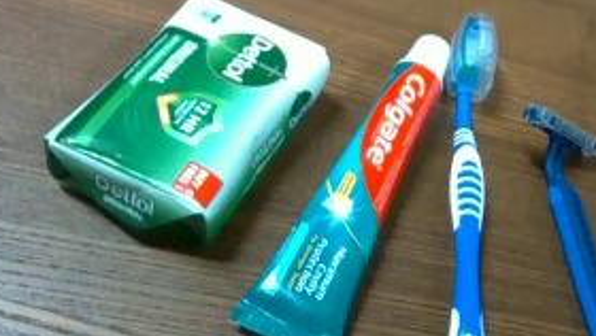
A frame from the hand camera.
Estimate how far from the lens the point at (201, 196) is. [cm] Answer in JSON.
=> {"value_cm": 22.0}
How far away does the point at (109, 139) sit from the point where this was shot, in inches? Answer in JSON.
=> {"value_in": 9.0}
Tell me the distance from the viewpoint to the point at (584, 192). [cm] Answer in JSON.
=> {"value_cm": 26.9}
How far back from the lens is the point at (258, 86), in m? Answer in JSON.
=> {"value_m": 0.247}
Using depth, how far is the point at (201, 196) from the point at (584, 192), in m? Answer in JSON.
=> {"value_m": 0.154}
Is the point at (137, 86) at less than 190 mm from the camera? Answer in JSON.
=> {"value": false}
